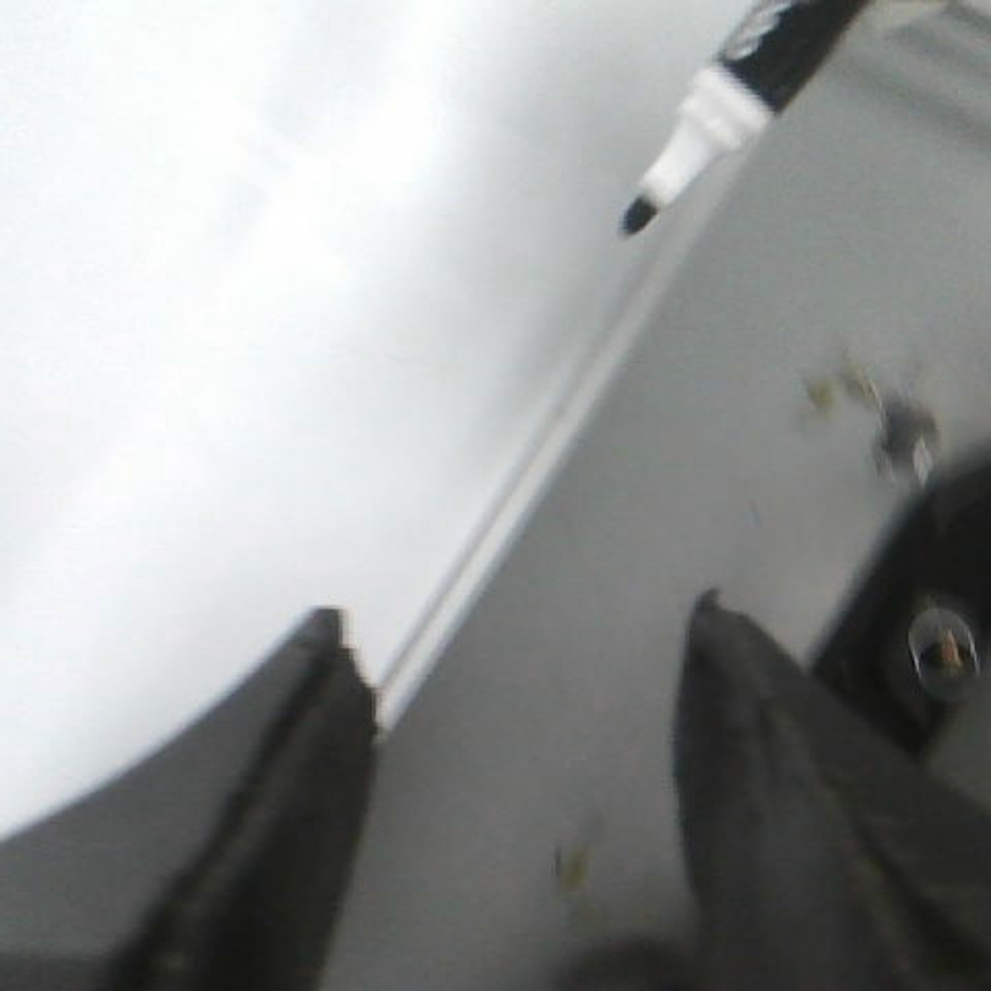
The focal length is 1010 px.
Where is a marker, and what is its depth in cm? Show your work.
Location: (783, 40)
Endpoints: (694, 76), (762, 131)
Size in pixels = sqrt((762 - 694)^2 + (131 - 76)^2) = 87 px
Real size ≈ 1.3 cm
Distance = focal length * real size / size in pixels = 1010 * 1.3 / 87 = 15.1 cm
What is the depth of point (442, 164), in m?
0.323
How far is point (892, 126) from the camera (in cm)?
109.8
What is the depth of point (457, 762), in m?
1.003
